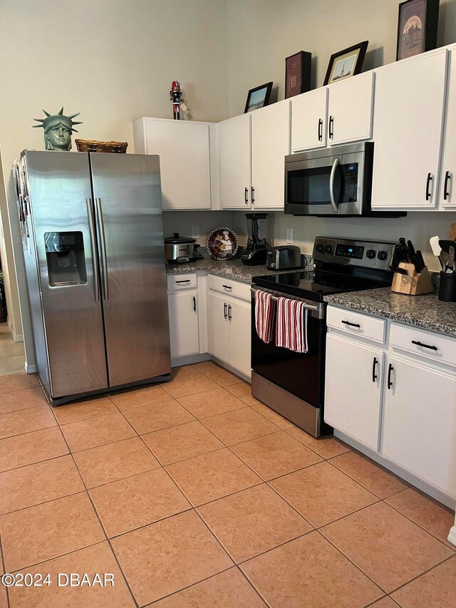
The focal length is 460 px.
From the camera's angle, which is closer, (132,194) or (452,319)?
(452,319)

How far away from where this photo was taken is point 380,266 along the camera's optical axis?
9.38ft

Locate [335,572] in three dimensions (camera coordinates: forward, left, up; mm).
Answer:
(1788, -423, -1050)

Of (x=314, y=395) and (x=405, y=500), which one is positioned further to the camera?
(x=314, y=395)

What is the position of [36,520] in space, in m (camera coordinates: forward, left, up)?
(2.13, 0.89, -1.01)

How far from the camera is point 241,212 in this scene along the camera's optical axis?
4.46 meters

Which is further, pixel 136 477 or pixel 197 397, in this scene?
pixel 197 397

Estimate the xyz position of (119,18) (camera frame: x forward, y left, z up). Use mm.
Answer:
(3881, 924, 2424)

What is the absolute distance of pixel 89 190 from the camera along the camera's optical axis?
3.17m

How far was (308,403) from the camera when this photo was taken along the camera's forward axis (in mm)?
2783

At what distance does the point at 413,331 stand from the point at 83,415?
229cm

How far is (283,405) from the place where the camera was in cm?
304

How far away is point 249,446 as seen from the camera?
8.94 feet

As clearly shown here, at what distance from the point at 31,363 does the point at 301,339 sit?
2.59m

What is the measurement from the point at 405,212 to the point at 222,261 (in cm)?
183

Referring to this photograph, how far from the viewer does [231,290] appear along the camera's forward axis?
359 cm

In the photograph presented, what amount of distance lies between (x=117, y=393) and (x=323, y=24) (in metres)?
3.14

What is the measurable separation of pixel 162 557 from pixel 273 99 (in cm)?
349

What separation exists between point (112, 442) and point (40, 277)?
1.22 meters

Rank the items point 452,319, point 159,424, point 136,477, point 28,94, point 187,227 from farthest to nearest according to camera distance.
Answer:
point 187,227 > point 28,94 > point 159,424 > point 136,477 > point 452,319

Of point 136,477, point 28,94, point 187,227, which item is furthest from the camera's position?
point 187,227

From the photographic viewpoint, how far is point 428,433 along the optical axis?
6.81 feet

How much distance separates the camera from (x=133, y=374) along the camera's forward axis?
3604 mm
